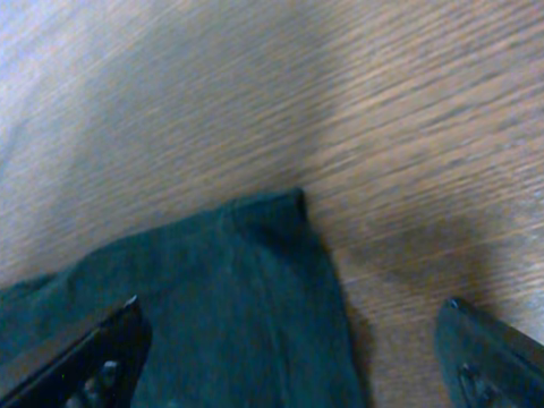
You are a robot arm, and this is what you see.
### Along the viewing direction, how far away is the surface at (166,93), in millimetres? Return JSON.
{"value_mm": 154}

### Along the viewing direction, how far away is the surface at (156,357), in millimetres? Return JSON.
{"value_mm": 132}

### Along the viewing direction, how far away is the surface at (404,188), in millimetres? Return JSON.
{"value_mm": 106}

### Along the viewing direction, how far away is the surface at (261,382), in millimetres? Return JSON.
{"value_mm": 115}

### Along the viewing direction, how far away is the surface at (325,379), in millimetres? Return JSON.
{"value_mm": 107}

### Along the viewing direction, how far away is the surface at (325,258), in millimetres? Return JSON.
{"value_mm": 113}

